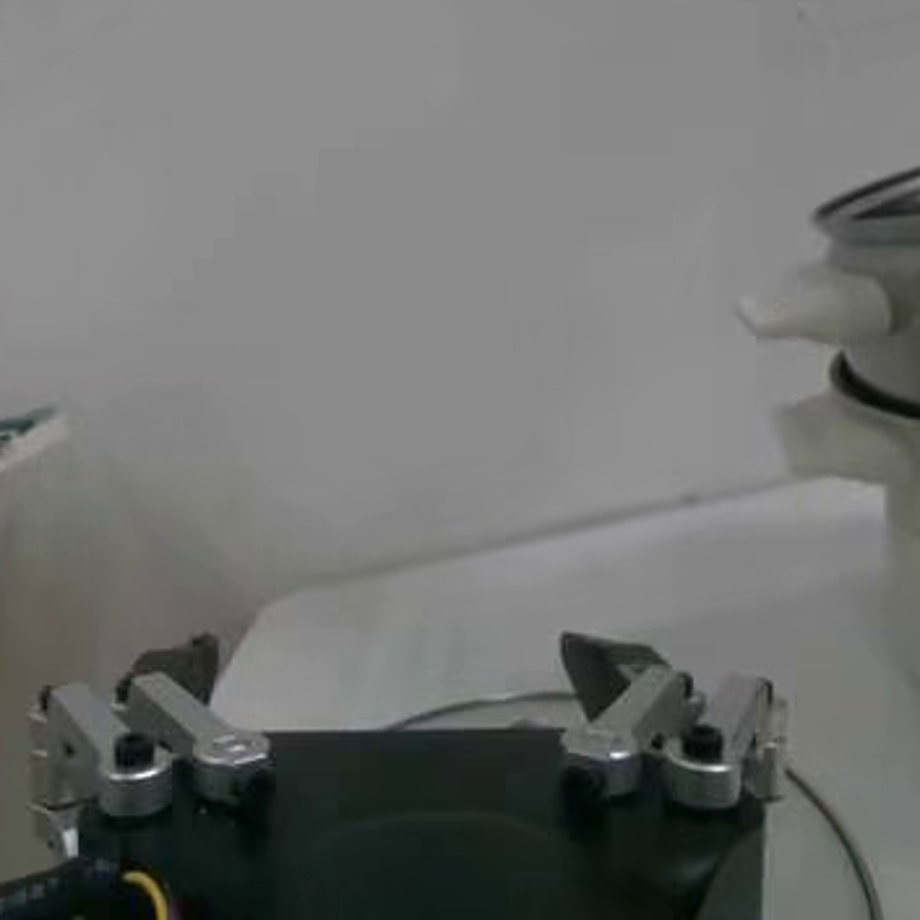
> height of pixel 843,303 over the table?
19.2 cm
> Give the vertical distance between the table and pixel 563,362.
13.4 cm
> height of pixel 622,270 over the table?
19.1 cm
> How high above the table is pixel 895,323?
18.1 cm
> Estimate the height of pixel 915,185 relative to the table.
21.4 cm
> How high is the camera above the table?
26.6 cm
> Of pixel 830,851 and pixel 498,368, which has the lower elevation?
pixel 830,851
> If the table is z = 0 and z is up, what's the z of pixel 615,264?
19.7 cm
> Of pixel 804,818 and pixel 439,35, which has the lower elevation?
pixel 804,818
